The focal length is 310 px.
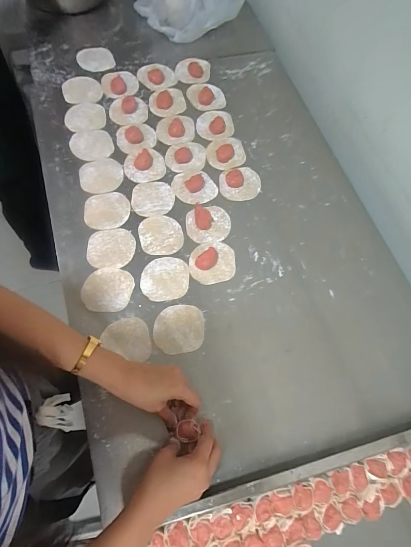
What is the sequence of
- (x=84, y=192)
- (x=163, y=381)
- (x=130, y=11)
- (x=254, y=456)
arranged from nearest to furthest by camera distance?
(x=163, y=381), (x=254, y=456), (x=84, y=192), (x=130, y=11)

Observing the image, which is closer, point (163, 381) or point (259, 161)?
point (163, 381)

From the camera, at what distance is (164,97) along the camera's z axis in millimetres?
721

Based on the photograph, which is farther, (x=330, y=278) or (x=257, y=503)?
(x=330, y=278)

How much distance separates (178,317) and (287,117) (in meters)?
0.53

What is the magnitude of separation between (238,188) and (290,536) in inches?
22.45

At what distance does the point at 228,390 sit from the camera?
497 millimetres

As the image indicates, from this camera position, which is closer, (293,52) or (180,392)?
(180,392)

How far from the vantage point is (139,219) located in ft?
1.95

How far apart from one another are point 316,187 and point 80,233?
483 mm

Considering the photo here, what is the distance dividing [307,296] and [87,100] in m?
0.64

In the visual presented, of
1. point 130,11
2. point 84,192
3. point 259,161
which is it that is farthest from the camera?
point 130,11

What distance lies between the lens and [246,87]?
77.0cm

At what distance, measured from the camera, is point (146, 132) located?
677 millimetres

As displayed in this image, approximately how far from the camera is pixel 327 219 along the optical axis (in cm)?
64.6

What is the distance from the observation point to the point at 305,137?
2.338 feet

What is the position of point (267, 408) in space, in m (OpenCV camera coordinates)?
(0.095, 0.211, 0.490)

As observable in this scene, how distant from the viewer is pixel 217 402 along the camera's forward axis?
484 mm

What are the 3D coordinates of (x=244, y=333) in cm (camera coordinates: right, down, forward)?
(6.5, 10.3, 53.6)

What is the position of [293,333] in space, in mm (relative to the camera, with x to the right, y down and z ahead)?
(148, 104, 543)

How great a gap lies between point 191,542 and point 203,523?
26 millimetres

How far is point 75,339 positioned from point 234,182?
438mm

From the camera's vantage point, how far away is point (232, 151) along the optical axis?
26.70 inches
